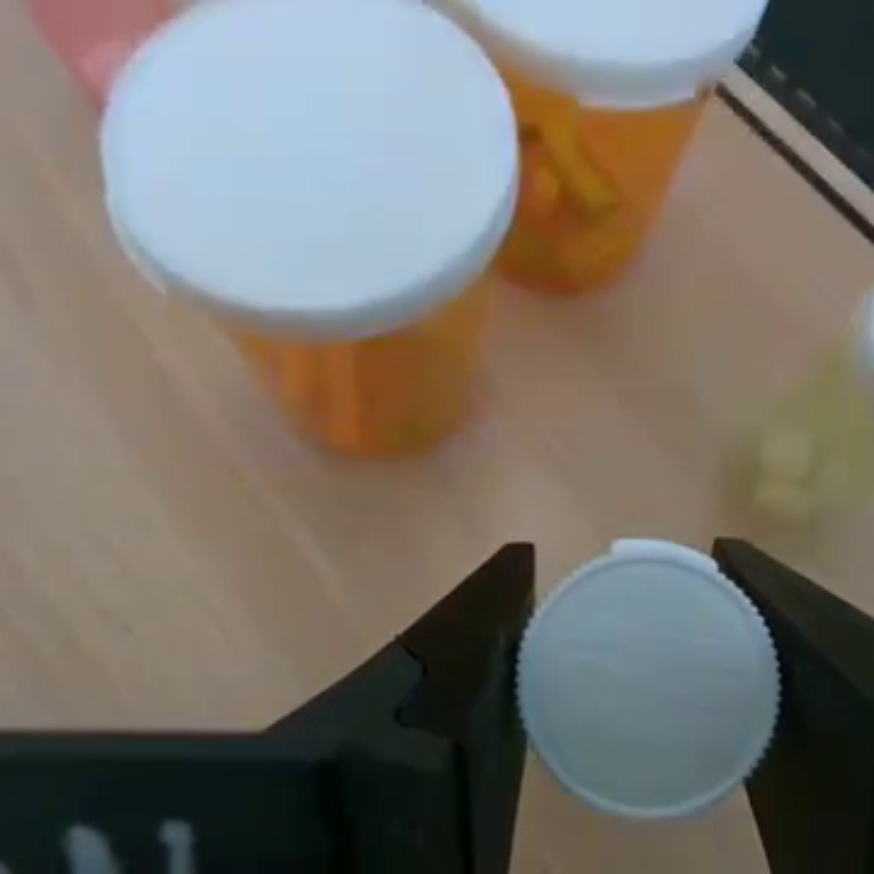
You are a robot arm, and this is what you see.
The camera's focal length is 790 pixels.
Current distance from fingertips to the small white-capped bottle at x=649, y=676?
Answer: I'd put it at 28 mm.
